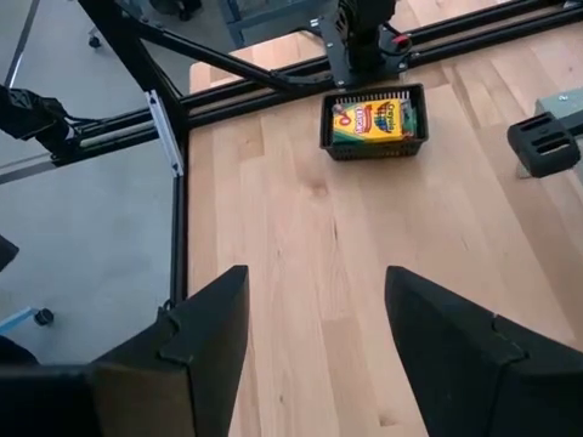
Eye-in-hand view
(1) Estimate the extra distance from the camera to the spot at (509,305) compared with the spot at (446,342). Report lengths in centimeters. Number only.
Solution: 40.4
(2) closer one? the spot at (214,419) / the spot at (330,363)
Solution: spot at (214,419)
(3) Checking: how far is the spot at (231,147) from the spot at (446,342)? Report lengths in centimeters. Number only.
Solution: 66.8
(4) Which is more close to camera, the spot at (479,339) or the spot at (231,147)?
Solution: spot at (479,339)
(5) Depth estimate for the spot at (69,52), please. Report lengths in centimeters. Number only.
Solution: 261.6
